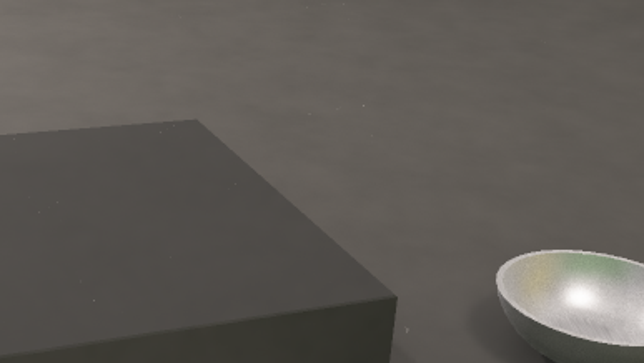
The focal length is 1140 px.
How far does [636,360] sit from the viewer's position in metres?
0.496

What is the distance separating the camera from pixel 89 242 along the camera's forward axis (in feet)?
1.607

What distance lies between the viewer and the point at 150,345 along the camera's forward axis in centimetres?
42.4

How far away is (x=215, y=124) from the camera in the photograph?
80.2 centimetres

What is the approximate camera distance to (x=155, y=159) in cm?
59.0

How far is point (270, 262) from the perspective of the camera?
1.600 feet

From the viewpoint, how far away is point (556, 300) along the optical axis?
1.867ft

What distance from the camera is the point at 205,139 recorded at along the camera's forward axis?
62.5cm
